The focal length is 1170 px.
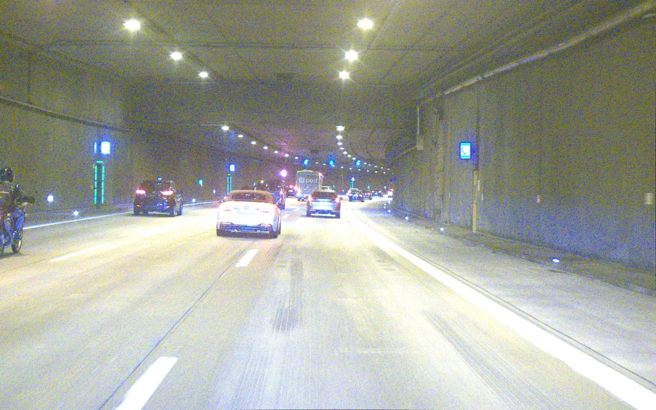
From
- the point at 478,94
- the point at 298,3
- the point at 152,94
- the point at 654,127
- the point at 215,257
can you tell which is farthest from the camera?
the point at 152,94

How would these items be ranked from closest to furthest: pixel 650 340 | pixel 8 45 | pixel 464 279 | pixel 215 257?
pixel 650 340, pixel 464 279, pixel 215 257, pixel 8 45

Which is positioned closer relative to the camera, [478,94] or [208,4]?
[208,4]

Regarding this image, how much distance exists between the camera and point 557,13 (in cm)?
2669

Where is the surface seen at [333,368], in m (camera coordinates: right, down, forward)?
(0.06, 1.40, 9.80)

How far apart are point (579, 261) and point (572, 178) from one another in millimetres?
4064

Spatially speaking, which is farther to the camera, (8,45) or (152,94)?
(152,94)

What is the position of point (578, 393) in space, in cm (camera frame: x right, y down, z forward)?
(189, 143, 875)

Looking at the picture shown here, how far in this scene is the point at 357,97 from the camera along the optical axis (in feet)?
215

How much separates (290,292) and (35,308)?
4.01 meters

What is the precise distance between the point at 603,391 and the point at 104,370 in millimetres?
3964

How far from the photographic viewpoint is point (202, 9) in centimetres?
3171

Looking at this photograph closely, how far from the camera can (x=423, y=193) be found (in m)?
70.4

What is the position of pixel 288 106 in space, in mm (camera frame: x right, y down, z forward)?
(-2097, -5263, 65441)

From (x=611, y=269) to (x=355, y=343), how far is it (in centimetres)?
1151

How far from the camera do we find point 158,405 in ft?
26.7

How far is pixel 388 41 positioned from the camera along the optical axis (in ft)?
127

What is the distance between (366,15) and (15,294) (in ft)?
61.7

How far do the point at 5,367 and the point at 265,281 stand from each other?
9227 mm

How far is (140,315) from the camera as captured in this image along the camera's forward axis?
13496 mm

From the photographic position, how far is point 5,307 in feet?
46.3

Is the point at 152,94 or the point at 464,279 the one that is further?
the point at 152,94

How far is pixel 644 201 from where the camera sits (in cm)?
2197
